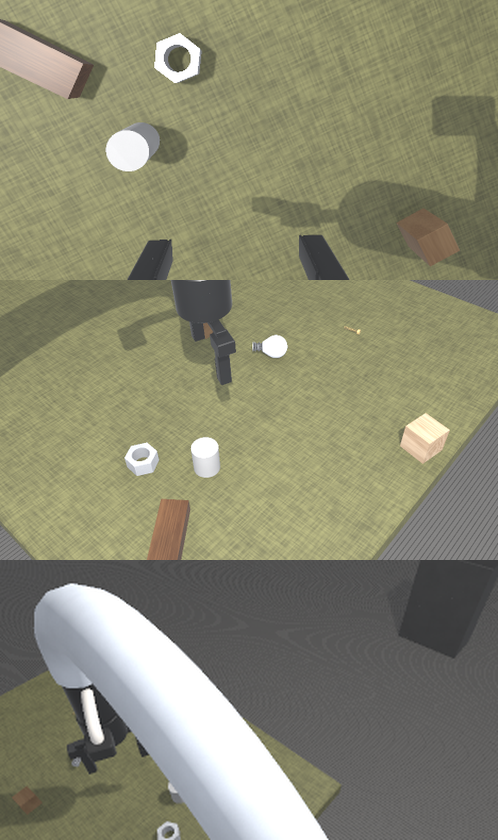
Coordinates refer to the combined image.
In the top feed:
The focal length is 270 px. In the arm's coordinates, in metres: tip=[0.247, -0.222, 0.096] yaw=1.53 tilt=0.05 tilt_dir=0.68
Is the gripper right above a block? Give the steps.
Block: at (428, 236)
Going straight down, the gripper lands at: (231, 182)
Offset right in the image ≈ 0.161 m
Offset up in the image ≈ -0.043 m
Image right, in the arm's axes = (cos(yaw), sin(yaw)) = (cos(1.53), sin(1.53)) = (0.041, 0.999)
Image up, in the arm's axes = (-sin(yaw), cos(yaw)) = (-0.999, 0.041)
Move = offset right × image right + offset up × image up = 0.161 × (0.041, 0.999) + (-0.043) × (-0.999, 0.041) = (0.050, 0.159) m
Goal = tip + move = (0.247, -0.222) + (0.050, 0.159) = (0.297, -0.063) m
Distance to move = √(0.050² + 0.159²) = 0.167 m
Lined up (within 0.02 m)? 0.167 ≥ 0.02, so no
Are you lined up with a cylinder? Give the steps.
Cylinder: at (132, 146)
Going straight down, the gripper lands at: (231, 182)
Offset right in the image ≈ -0.070 m
Offset up in the image ≈ 0.044 m
Image right, in the arm's axes = (cos(yaw), sin(yaw)) = (cos(1.53), sin(1.53)) = (0.041, 0.999)
Image up, in the arm's axes = (-sin(yaw), cos(yaw)) = (-0.999, 0.041)
Move = offset right × image right + offset up × image up = -0.070 × (0.041, 0.999) + 0.044 × (-0.999, 0.041) = (-0.047, -0.068) m
Goal = tip + move = (0.247, -0.222) + (-0.047, -0.068) = (0.200, -0.290) m
Distance to move = √((-0.047)² + (-0.068)²) = 0.083 m
Lined up (within 0.02 m)? 0.083 ≥ 0.02, so no
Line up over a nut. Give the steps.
Nut: at (166, 51)
Going straight down, the gripper lands at: (231, 182)
Offset right in the image ≈ -0.046 m
Offset up in the image ≈ 0.112 m
Image right, in the arm's axes = (cos(yaw), sin(yaw)) = (cos(1.53), sin(1.53)) = (0.041, 0.999)
Image up, in the arm's axes = (-sin(yaw), cos(yaw)) = (-0.999, 0.041)
Move = offset right × image right + offset up × image up = -0.046 × (0.041, 0.999) + 0.112 × (-0.999, 0.041) = (-0.114, -0.041) m
Goal = tip + move = (0.247, -0.222) + (-0.114, -0.041) = (0.133, -0.263) m
Distance to move = √((-0.114)² + (-0.041)²) = 0.121 m
Lined up before the move (within 0.02 m)? 0.121 ≥ 0.02, so no
